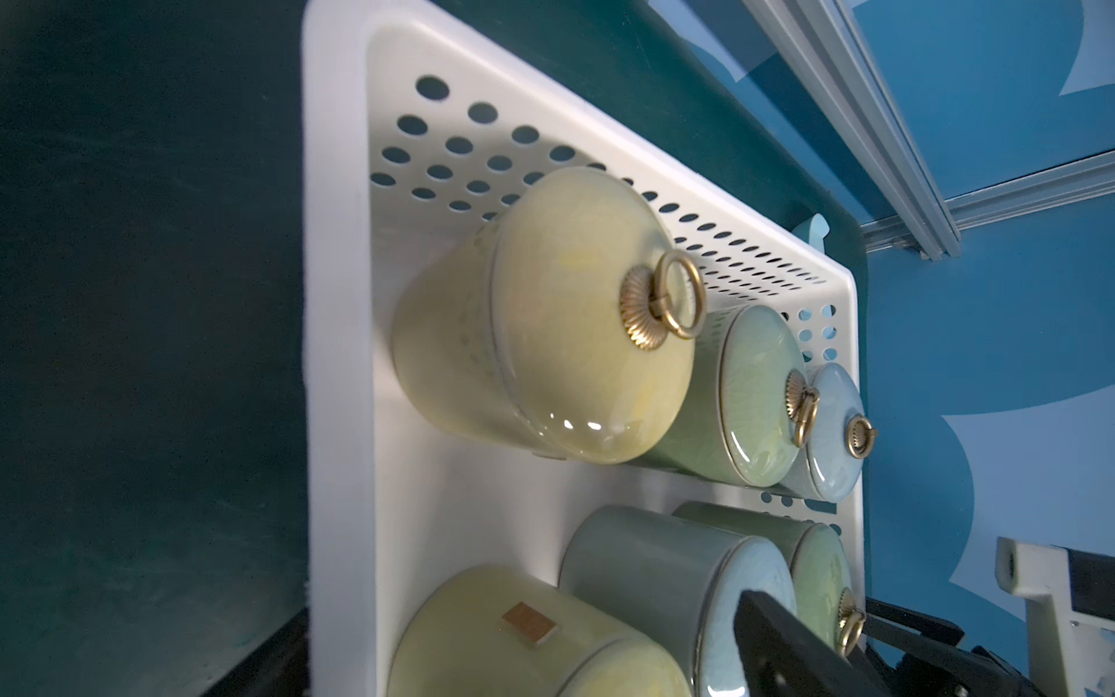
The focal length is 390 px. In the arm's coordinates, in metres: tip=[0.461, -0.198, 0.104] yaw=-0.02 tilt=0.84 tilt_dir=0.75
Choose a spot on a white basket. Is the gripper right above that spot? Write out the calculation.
White basket: pixel (427, 504)
Going straight down, the gripper lands at: (423, 524)
Offset right in the image ≈ 0.002 m
Offset up in the image ≈ 0.008 m
Image right, in the arm's axes = (cos(yaw), sin(yaw)) = (cos(-0.02), sin(-0.02)) = (1.000, -0.020)
Image up, in the arm's axes = (-sin(yaw), cos(yaw)) = (0.020, 1.000)
Move = offset right × image right + offset up × image up = 0.002 × (1.000, -0.020) + 0.008 × (0.020, 1.000) = (0.002, 0.008) m
New position = tip + move = (0.461, -0.198) + (0.002, 0.008) = (0.463, -0.190) m
Length of the move = √(0.002² + 0.008²) = 0.008 m
Lined up (within 0.02 m)? 0.008 < 0.02, so yes
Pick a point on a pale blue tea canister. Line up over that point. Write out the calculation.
Pale blue tea canister: pixel (664, 570)
Going straight down, the gripper lands at: (423, 524)
Offset right in the image ≈ 0.082 m
Offset up in the image ≈ -0.020 m
Image right, in the arm's axes = (cos(yaw), sin(yaw)) = (cos(-0.02), sin(-0.02)) = (1.000, -0.020)
Image up, in the arm's axes = (-sin(yaw), cos(yaw)) = (0.020, 1.000)
Move = offset right × image right + offset up × image up = 0.082 × (1.000, -0.020) + (-0.020) × (0.020, 1.000) = (0.082, -0.022) m
New position = tip + move = (0.461, -0.198) + (0.082, -0.022) = (0.543, -0.220) m
Length of the move = √(0.082² + (-0.022)²) = 0.085 m
Lined up already (within 0.02 m)? 0.085 ≥ 0.02, so no
